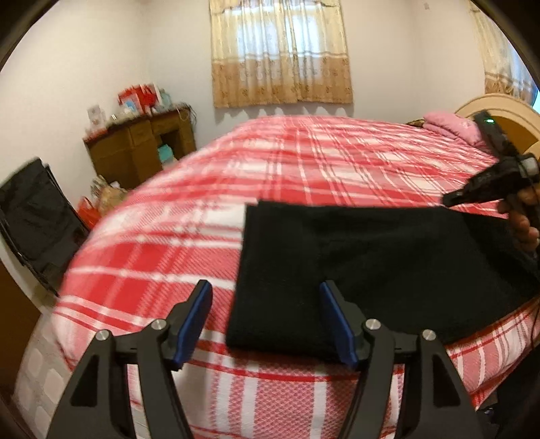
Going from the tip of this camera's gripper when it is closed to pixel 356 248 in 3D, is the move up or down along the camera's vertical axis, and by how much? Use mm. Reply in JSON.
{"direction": "up", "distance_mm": 21}

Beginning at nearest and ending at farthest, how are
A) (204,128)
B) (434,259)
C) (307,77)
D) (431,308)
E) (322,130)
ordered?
(431,308) < (434,259) < (322,130) < (307,77) < (204,128)

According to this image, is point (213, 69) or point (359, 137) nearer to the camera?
point (359, 137)

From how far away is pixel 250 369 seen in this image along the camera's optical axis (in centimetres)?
9.6

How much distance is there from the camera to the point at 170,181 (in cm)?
31.9

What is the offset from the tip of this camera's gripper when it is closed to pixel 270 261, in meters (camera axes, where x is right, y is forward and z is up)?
(0.005, 0.008, 0.014)

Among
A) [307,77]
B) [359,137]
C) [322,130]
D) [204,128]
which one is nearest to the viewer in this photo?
[359,137]

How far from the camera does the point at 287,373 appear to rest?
9.5cm

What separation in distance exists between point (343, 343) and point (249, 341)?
0.05 m

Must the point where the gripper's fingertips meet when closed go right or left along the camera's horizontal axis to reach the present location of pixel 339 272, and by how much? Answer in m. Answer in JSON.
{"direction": "right", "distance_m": 0.052}

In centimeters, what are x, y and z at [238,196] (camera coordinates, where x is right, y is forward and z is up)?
(-2.9, 24.3, 4.1)

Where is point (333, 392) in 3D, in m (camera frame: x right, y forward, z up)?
(0.038, 0.083, -0.089)

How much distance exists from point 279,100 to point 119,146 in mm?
1591

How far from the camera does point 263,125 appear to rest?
837 millimetres

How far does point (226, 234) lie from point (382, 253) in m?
0.13

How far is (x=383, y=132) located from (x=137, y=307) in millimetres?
1025

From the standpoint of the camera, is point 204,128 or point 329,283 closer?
point 329,283

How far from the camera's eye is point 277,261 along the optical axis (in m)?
0.14

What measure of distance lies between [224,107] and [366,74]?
1.63 m

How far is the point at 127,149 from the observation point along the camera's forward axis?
48.52 inches

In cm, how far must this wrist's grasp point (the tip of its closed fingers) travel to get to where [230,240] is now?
6.2

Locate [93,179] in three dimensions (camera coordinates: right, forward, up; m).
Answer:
(-1.495, 1.320, 0.449)

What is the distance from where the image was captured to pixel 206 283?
0.11 metres

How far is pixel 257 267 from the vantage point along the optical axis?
13.5cm

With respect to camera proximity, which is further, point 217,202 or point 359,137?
point 359,137

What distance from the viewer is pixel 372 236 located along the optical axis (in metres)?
0.15
